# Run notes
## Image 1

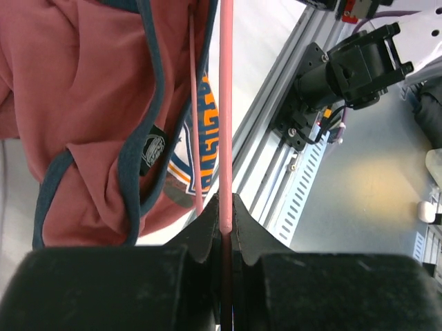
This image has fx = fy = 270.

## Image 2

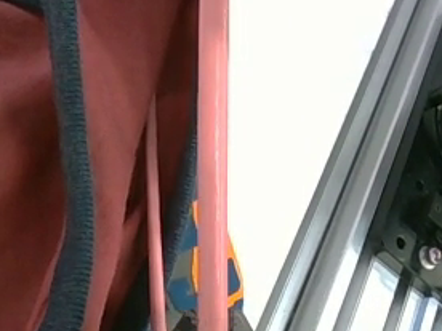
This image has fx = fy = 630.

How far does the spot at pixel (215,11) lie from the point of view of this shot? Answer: Maybe 93 millimetres.
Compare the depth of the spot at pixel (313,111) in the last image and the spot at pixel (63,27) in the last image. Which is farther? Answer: The spot at pixel (313,111) in the last image, by depth.
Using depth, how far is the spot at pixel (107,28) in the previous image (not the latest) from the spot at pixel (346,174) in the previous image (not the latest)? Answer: Just about 430 millimetres.
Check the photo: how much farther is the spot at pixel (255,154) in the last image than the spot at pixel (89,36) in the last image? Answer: Around 132 millimetres deeper.
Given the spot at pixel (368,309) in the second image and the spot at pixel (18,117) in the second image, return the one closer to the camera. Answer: Closer: the spot at pixel (18,117) in the second image
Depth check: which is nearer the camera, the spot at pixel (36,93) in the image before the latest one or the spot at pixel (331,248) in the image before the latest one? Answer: The spot at pixel (36,93) in the image before the latest one is closest.
